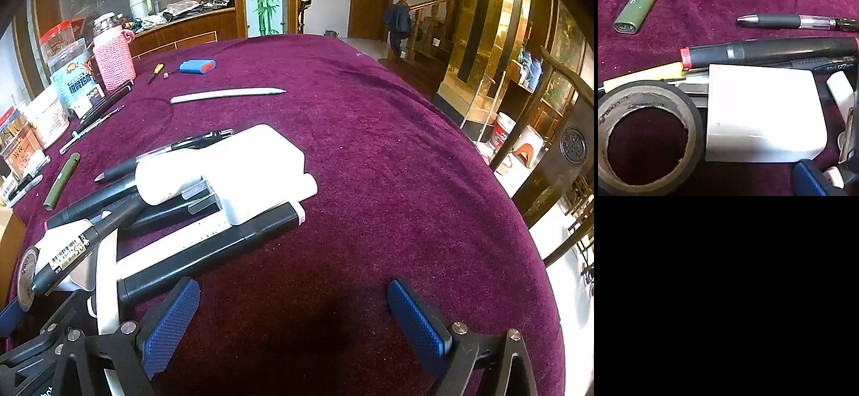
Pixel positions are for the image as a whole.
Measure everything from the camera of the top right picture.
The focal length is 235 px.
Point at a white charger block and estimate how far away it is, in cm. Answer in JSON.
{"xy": [763, 117], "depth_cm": 9.9}
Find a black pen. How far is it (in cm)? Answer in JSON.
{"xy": [805, 23], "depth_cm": 16.9}
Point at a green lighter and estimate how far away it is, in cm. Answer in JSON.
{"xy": [641, 2], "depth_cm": 17.6}
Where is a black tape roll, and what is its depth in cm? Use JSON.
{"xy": [642, 138], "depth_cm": 12.1}
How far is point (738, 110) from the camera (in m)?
0.101
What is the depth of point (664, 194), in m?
0.088
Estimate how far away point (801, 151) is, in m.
0.097
